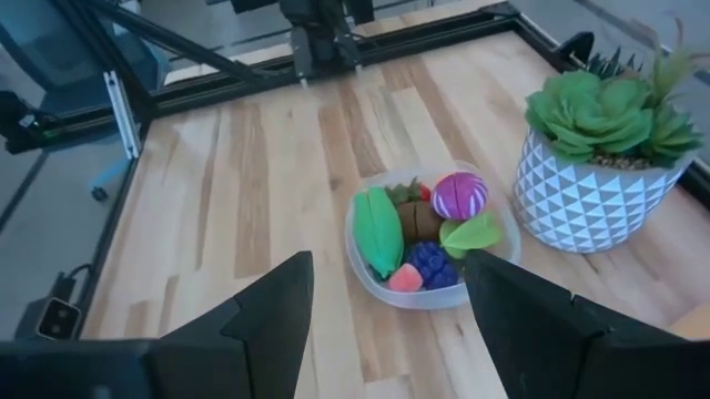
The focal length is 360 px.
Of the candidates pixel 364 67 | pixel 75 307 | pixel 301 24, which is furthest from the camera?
pixel 364 67

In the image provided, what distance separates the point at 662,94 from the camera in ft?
0.962

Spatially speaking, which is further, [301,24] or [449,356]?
[301,24]

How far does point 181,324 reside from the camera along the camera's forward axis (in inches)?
15.97

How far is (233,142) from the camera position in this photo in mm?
607

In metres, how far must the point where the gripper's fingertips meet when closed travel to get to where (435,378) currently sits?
0.271

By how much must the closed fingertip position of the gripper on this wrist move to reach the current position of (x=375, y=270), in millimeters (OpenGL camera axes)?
(9, -51, -254)

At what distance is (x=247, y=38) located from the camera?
275.1 centimetres

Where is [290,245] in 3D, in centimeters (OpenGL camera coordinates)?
(-8.3, -5.5, -45.2)

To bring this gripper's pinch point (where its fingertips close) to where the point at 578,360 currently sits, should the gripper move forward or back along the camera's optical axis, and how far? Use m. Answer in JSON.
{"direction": "back", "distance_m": 0.050}

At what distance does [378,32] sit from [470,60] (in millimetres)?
210

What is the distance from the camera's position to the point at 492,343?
9.0cm

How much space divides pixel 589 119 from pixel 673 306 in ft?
0.657

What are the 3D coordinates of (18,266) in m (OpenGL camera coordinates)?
(-1.590, -0.305, -1.677)

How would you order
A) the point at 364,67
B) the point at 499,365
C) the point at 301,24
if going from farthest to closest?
the point at 364,67, the point at 301,24, the point at 499,365

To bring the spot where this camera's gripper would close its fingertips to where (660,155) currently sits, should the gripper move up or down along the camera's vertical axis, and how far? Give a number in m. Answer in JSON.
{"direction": "up", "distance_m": 0.057}

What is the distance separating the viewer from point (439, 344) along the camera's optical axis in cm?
34.8

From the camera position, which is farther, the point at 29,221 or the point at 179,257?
the point at 29,221

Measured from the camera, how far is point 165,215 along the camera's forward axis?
52.2 centimetres

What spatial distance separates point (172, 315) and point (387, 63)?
555mm

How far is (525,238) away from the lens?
0.406 m

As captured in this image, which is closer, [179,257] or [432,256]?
[432,256]

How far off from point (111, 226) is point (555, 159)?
57.8cm

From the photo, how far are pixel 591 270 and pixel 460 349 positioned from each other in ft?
0.533

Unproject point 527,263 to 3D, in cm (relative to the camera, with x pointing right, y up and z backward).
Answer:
(18.5, -6.6, -38.6)

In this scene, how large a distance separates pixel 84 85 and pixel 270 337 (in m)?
2.077

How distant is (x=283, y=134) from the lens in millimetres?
599
